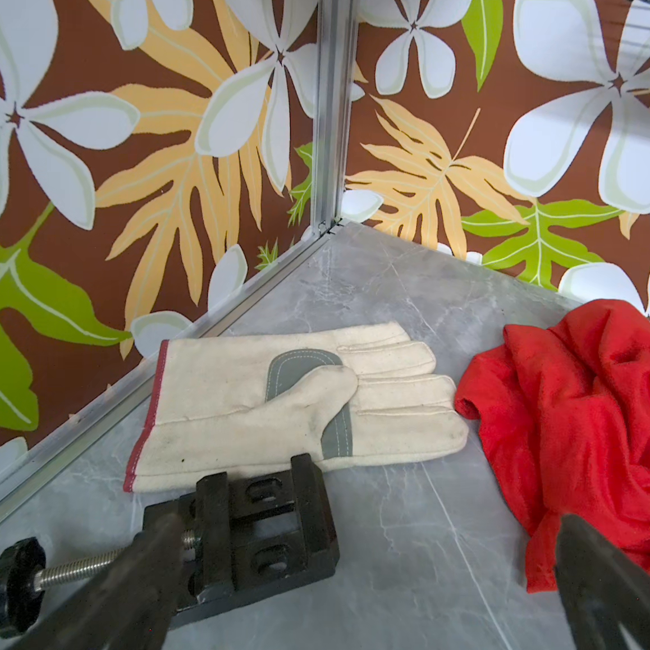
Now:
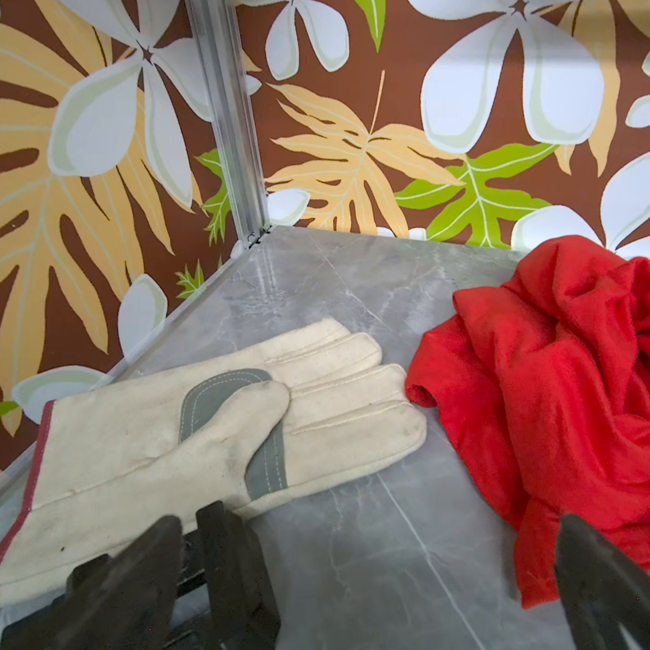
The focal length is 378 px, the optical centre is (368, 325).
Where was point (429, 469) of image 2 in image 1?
[464, 470]
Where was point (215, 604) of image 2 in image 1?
[305, 527]
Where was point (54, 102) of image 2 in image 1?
[210, 94]
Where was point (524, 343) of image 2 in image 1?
[567, 388]
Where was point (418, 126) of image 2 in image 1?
[498, 163]
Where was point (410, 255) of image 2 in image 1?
[466, 277]
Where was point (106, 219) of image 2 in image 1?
[222, 194]
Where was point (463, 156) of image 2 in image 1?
[534, 199]
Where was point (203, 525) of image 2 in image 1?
[295, 468]
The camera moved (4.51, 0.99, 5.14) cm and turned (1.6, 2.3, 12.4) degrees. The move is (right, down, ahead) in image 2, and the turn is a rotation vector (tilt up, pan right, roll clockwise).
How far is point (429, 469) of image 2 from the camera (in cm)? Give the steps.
Same point in image 1: (464, 470)
Lens distortion: small, but non-square pixels can throw off triangulation
Depth ≈ 24.1 cm
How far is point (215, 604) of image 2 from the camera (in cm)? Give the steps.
Same point in image 1: (305, 527)
Lens distortion: small, but non-square pixels can throw off triangulation
Depth ≈ 15.7 cm
